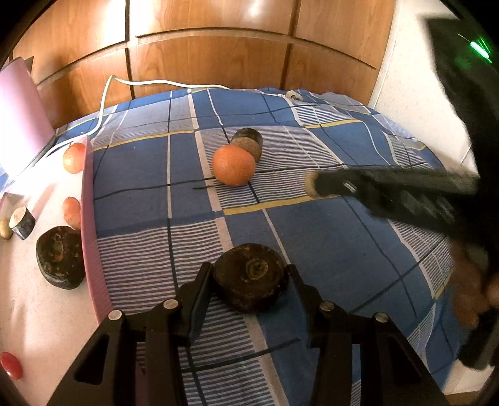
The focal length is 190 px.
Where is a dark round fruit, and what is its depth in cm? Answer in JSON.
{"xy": [250, 276], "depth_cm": 10.1}
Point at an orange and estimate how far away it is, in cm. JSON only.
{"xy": [233, 165], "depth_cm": 15.5}
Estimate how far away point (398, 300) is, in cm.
10.9
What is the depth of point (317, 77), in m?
0.42
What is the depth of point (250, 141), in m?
0.18
